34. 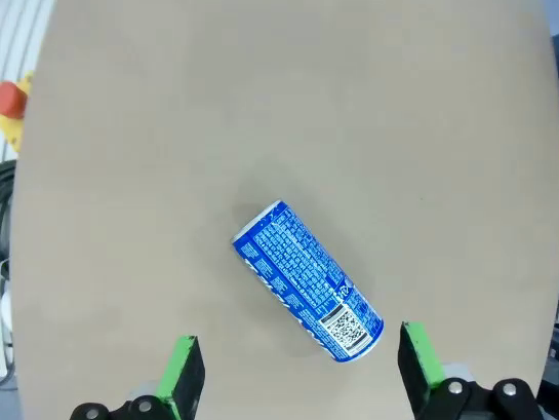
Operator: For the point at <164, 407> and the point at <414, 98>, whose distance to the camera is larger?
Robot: The point at <414, 98>.
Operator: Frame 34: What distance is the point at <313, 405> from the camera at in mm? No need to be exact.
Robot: 291 mm.
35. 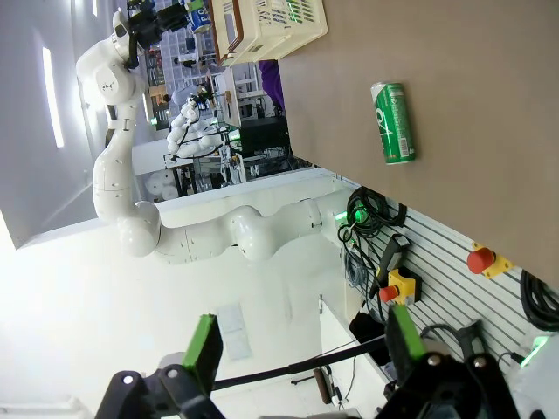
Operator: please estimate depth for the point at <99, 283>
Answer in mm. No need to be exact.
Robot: 1200 mm.
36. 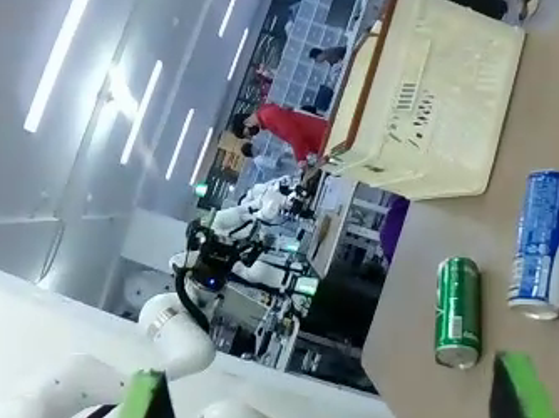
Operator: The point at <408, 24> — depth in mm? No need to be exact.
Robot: 753 mm.
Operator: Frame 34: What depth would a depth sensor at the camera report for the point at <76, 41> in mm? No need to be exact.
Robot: 277 mm.
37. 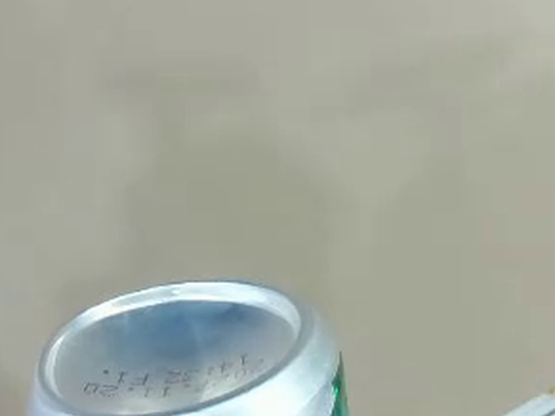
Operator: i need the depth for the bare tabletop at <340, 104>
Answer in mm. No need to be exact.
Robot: 410 mm.
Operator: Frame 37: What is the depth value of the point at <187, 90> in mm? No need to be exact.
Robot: 390 mm.
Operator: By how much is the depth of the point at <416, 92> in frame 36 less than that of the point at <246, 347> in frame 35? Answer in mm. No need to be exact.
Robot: 602 mm.
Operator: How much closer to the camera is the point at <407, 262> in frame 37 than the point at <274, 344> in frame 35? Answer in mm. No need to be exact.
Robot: 937 mm.
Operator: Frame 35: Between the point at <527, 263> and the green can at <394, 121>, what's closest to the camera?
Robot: The point at <527, 263>.
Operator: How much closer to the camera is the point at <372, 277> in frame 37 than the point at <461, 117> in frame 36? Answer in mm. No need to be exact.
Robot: 328 mm.
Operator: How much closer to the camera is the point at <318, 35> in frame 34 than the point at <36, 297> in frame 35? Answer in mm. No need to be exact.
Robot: 888 mm.
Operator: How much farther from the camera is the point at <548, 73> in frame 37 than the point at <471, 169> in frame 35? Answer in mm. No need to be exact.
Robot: 69 mm.
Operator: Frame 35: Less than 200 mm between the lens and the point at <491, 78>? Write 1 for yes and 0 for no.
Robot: 0
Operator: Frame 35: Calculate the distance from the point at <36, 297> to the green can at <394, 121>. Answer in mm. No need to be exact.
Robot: 1573 mm.
